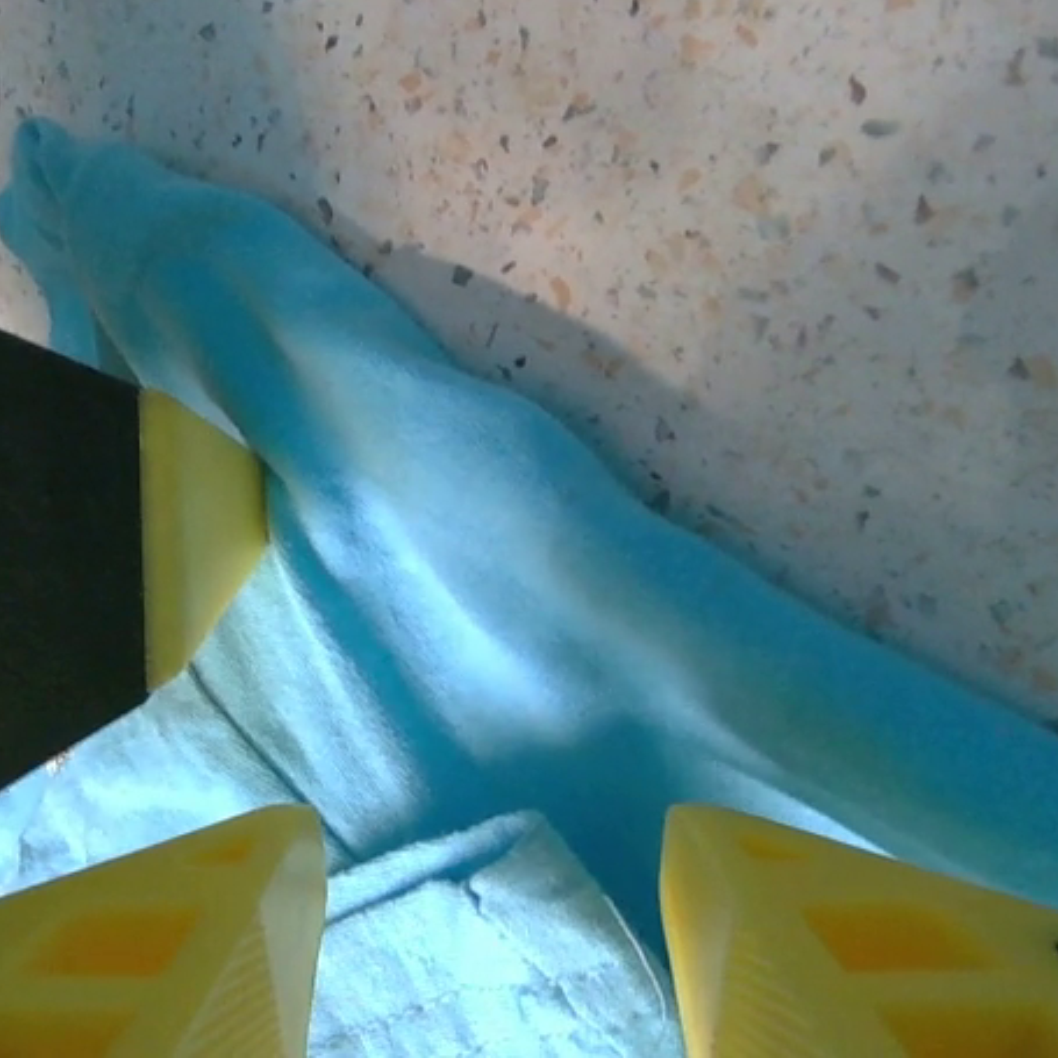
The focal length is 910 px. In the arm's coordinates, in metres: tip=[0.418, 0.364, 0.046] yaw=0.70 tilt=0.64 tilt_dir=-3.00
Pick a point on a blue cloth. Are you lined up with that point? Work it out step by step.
Blue cloth: at (470, 638)
Spot straight below the gripper: (593, 763)
Gap right in the picture ≈ -0.017 m
Gap up in the picture ≈ 0.013 m
Picture right, in the arm's axes = (cos(yaw), sin(yaw)) = (cos(0.70), sin(0.70)) = (0.765, 0.644)
Picture up, in the arm's axes = (-sin(yaw), cos(yaw)) = (-0.644, 0.765)
Move = gap right × picture right + gap up × picture up = -0.017 × (0.765, 0.644) + 0.013 × (-0.644, 0.765) = (-0.021, -0.001) m
Target = tip + move = (0.418, 0.364) + (-0.021, -0.001) = (0.397, 0.363) m
Distance to move = √((-0.021)² + (-0.001)²) = 0.021 m
Lined up (within 0.02 m)? 0.021 ≥ 0.02, so no
